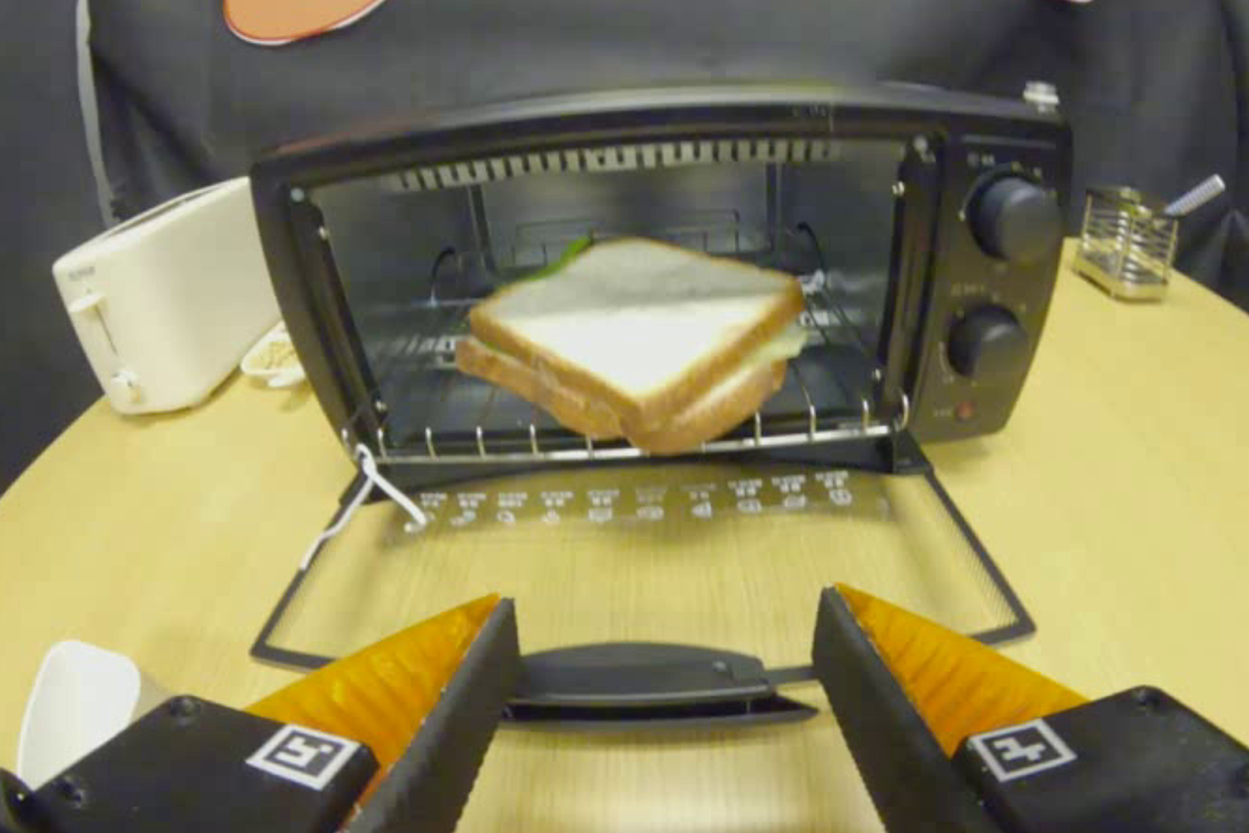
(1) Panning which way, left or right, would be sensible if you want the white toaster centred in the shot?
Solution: Left
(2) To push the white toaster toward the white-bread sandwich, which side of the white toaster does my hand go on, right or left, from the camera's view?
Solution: Left
